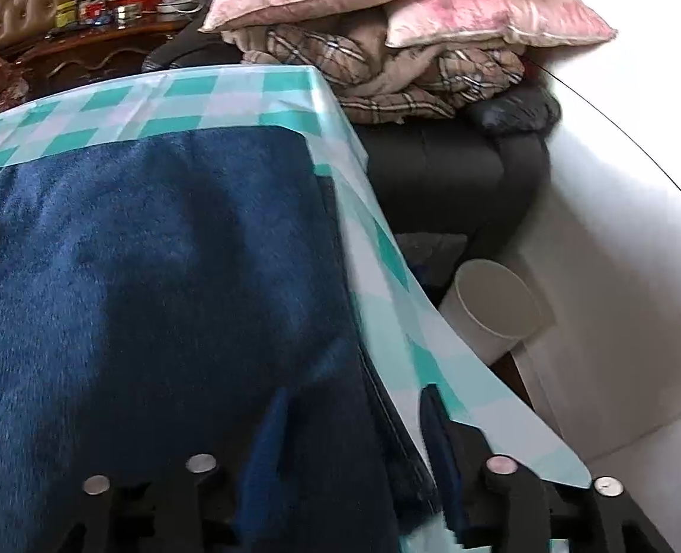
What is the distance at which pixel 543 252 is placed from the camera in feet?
2.655

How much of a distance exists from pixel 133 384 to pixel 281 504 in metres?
0.063

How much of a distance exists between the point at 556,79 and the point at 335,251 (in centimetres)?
88.6

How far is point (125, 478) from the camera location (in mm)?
87

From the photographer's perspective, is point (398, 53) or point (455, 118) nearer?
point (398, 53)

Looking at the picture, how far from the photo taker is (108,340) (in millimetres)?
113

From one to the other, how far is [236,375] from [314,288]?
0.149 ft

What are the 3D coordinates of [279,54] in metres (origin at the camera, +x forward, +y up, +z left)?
(0.548, 0.390, 0.110)

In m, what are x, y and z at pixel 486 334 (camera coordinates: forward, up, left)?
(0.760, -0.125, -0.324)

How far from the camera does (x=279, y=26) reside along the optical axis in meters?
0.538

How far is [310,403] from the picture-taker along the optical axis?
0.113 meters

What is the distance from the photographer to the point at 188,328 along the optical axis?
12.3 centimetres

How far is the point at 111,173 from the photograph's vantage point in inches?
6.23

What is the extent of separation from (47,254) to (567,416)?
3.175 ft

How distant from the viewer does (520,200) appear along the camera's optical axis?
758 mm

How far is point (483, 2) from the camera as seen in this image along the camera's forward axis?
0.507 m

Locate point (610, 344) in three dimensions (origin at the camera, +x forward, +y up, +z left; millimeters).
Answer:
(607, -132, -570)

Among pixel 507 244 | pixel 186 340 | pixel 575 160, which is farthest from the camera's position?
pixel 507 244

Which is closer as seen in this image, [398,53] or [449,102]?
[398,53]

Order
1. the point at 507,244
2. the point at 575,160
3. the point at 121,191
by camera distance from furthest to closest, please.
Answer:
the point at 507,244
the point at 575,160
the point at 121,191

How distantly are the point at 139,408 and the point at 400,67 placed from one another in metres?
0.692

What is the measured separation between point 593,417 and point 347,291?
810mm
